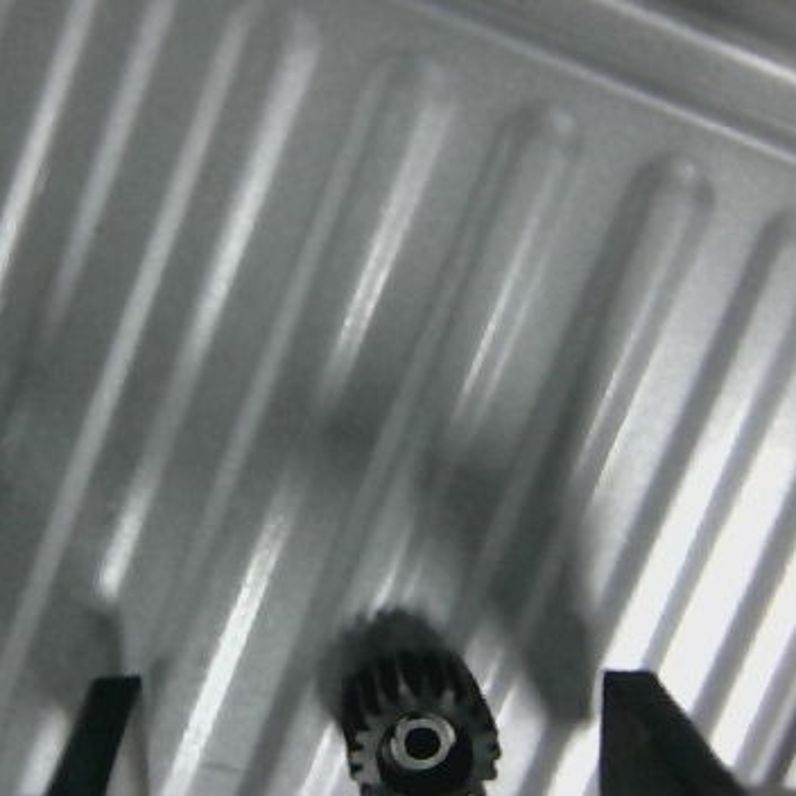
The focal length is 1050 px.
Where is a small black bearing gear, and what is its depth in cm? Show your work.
Position in the image: (419, 729)
Edges: (349, 748), (494, 724)
Size in the image = √((494 − 349)² + (748 − 724)²) = 147 px
True size ≈ 2.1 cm
Depth = focal length × true size ÷ size in the image = 1050 × 2.1 ÷ 147 = 15.0 cm
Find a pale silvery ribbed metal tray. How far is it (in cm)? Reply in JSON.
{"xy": [184, 236], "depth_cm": 14.7}
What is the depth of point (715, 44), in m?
0.147
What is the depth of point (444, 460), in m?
0.153
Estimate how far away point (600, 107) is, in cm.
14.7
